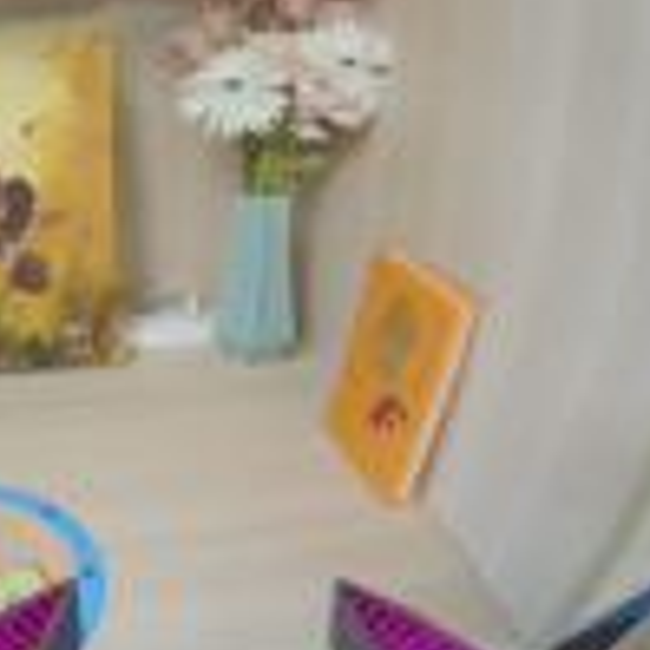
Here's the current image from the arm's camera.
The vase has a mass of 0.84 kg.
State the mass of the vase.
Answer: The vase has a mass of 0.84 kg.
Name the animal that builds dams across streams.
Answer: The beaver
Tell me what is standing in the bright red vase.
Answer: The vase is pale blue-green rather than red, and it holds white and pink flowers.
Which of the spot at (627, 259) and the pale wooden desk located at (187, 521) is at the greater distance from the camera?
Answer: the pale wooden desk located at (187, 521)
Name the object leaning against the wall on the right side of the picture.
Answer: An orange book
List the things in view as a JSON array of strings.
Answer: ["vase", "flowers", "book", "painting", "power strip", "round object with a blue rim", "wooden surface", "gripper fingers"]
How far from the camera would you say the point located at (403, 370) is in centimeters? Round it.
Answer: 47 cm
